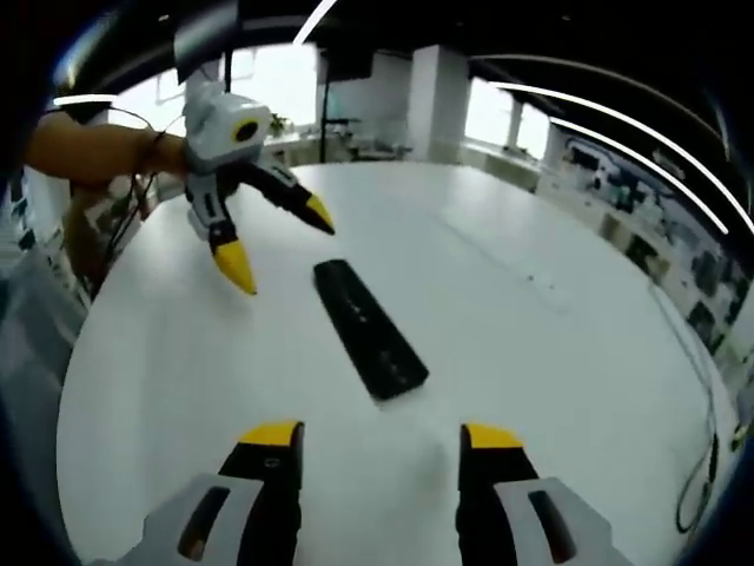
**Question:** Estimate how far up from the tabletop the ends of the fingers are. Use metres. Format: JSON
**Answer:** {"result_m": 0.027}

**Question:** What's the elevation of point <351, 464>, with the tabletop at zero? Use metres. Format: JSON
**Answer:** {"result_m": 0.000}

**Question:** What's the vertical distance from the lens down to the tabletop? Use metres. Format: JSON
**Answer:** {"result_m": 0.152}

